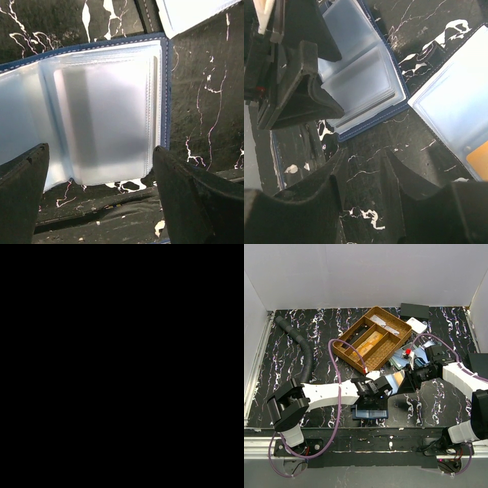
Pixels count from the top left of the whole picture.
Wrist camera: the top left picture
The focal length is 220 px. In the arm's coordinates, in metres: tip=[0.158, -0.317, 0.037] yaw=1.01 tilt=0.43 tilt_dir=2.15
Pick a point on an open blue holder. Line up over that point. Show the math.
Open blue holder: at (105, 102)
Where the gripper would land: (99, 147)
Offset right in the image: about 0.003 m
Offset up in the image: about 0.034 m
Image right, in the arm's axes = (cos(yaw), sin(yaw)) = (cos(1.01), sin(1.01)) = (0.532, 0.847)
Image up, in the arm's axes = (-sin(yaw), cos(yaw)) = (-0.847, 0.532)
Move = offset right * image right + offset up * image up = 0.003 * (0.532, 0.847) + 0.034 * (-0.847, 0.532) = (-0.027, 0.021) m
Target = tip + move = (0.158, -0.317) + (-0.027, 0.021) = (0.131, -0.296) m
Distance to move = sqrt((-0.027)^2 + 0.021^2) = 0.034 m
Lined up before the move (within 0.02 m)? 0.034 >= 0.02, so no
